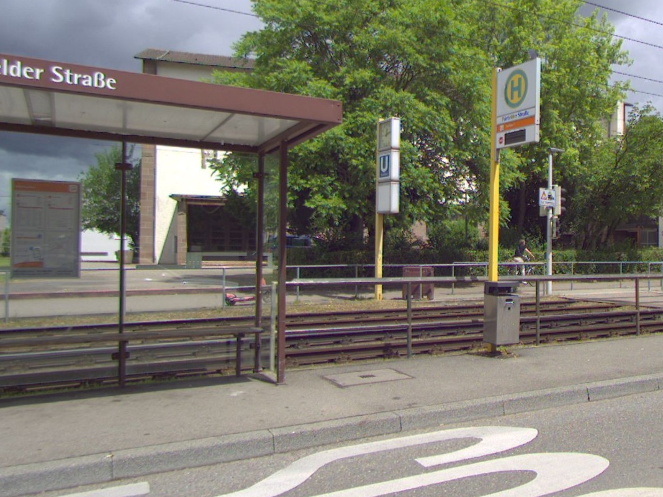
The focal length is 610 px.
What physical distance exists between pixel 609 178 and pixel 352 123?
13.5 m

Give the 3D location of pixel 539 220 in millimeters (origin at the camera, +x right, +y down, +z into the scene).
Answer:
(9872, -1274, 27865)

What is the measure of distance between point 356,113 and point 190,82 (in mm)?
12793

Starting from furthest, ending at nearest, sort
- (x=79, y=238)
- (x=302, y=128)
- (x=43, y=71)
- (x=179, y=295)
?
(x=179, y=295)
(x=79, y=238)
(x=302, y=128)
(x=43, y=71)

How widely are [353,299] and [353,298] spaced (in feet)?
0.91

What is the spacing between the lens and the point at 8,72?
4.19m

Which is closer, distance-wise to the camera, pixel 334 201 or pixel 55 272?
pixel 55 272

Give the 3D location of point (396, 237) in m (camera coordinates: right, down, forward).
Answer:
(2.35, -0.38, 21.73)

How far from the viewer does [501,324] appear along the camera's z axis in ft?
22.8

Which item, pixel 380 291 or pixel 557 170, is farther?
pixel 557 170

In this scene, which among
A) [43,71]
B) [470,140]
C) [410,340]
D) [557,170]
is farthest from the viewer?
[557,170]

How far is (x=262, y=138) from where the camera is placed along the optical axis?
6.17 meters

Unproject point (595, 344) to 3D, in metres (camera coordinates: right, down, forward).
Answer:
(3.32, 1.17, 7.34)

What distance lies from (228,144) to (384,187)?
9.24m

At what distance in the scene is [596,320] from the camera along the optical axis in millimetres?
10364

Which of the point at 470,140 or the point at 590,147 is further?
the point at 590,147

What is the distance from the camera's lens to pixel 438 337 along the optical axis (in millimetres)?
9105

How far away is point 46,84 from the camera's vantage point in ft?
13.8

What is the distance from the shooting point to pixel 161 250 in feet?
152

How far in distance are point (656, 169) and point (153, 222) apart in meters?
34.1

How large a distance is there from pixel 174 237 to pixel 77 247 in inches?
1456

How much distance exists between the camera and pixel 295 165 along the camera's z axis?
17.0 m

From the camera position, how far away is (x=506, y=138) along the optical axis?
691 centimetres
